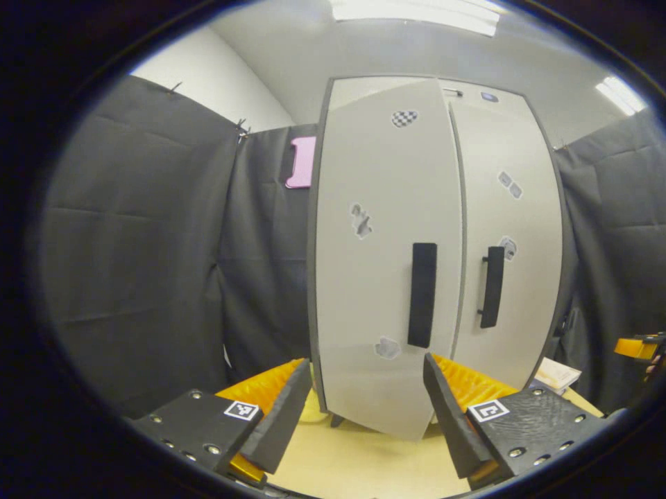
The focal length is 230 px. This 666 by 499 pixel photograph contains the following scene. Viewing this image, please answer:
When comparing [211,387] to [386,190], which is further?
[211,387]

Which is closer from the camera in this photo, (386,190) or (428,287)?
(428,287)

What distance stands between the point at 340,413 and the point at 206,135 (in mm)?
1410

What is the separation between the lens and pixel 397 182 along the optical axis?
31.8 centimetres

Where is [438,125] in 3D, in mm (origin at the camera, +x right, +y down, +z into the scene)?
(159, -230, 275)

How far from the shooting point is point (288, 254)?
0.99 m

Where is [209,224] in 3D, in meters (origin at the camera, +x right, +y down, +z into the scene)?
(-0.623, -0.137, 0.976)

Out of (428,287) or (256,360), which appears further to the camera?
(256,360)

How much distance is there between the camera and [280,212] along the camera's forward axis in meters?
1.01

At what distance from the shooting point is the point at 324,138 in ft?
1.42

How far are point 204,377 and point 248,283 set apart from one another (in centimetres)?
60.4

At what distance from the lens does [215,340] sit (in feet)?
2.96

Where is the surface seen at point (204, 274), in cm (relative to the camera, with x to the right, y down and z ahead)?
(-62.2, 12.8, 92.9)

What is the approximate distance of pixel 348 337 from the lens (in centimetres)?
37.4

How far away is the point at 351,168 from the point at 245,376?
125.3 cm

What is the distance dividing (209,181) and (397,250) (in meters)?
1.06

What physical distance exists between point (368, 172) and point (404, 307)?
10.11 inches

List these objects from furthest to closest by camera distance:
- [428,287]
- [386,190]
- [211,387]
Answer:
[211,387] > [386,190] > [428,287]

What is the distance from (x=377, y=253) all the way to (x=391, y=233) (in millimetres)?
42

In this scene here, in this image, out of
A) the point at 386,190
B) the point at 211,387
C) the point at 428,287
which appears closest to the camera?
the point at 428,287

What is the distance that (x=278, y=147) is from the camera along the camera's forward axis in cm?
106.0

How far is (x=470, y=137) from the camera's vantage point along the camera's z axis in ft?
0.94

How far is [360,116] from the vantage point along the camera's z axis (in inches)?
14.52
